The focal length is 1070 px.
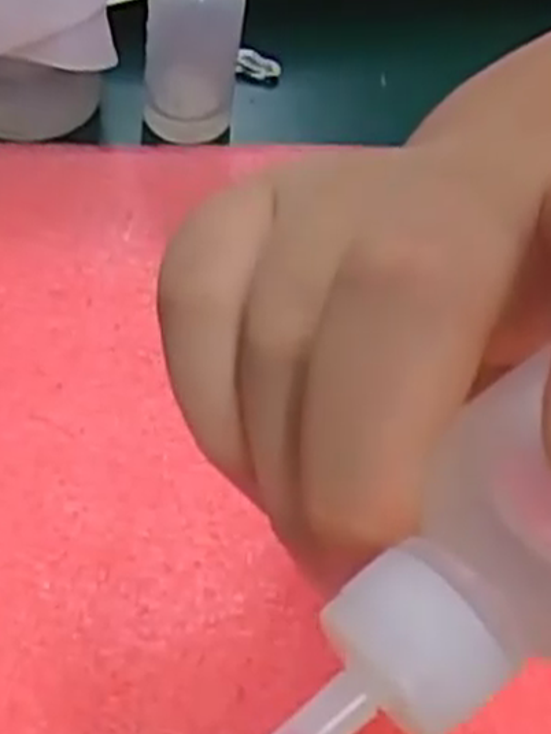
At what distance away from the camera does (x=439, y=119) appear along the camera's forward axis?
346mm

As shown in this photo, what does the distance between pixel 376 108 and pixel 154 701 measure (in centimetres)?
28.9

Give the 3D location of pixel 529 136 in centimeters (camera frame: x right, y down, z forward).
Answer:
(8.0, -7.3, 34.6)

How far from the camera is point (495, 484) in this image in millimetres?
123

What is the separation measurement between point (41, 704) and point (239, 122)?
263 mm

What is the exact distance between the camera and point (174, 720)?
284 mm

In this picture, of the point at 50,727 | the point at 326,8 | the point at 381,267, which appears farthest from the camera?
the point at 326,8

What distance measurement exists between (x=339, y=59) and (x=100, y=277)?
0.167 meters

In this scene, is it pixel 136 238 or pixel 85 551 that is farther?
pixel 136 238

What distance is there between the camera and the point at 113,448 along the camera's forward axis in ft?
1.096

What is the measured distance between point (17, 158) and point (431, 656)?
1.070 feet

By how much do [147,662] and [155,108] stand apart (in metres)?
0.226

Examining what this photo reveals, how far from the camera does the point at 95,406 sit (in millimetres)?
340

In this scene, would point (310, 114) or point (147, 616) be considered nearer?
point (147, 616)

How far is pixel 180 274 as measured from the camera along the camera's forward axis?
0.506ft

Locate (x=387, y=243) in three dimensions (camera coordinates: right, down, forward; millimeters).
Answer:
(13, -14, 124)

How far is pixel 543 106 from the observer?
0.345 meters

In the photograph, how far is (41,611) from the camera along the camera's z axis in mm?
296

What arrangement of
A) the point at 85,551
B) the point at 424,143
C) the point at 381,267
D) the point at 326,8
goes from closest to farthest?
the point at 381,267 → the point at 85,551 → the point at 424,143 → the point at 326,8

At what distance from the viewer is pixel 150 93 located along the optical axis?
424 mm

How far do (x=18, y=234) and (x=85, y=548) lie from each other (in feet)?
0.412

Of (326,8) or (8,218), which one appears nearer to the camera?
(8,218)

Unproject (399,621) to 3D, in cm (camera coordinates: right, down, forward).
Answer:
(1.3, 2.8, 11.8)
